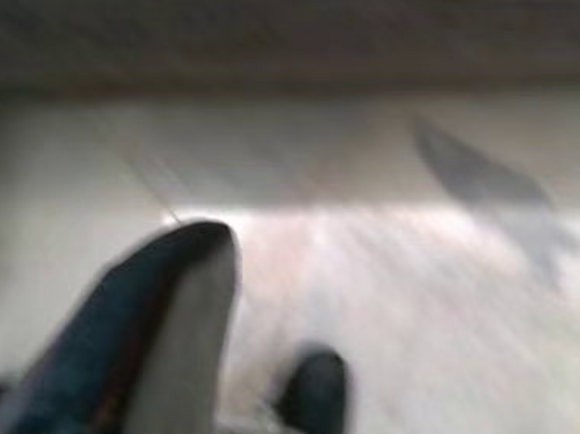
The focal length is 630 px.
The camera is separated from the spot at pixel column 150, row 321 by 68 millimeters.
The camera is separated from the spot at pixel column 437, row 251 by 645 millimeters.
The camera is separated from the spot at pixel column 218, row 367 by 95 millimeters.
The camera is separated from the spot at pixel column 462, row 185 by 652 millimeters.
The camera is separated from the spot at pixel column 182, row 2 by 370 millimeters.
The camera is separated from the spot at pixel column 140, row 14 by 387 millimeters.
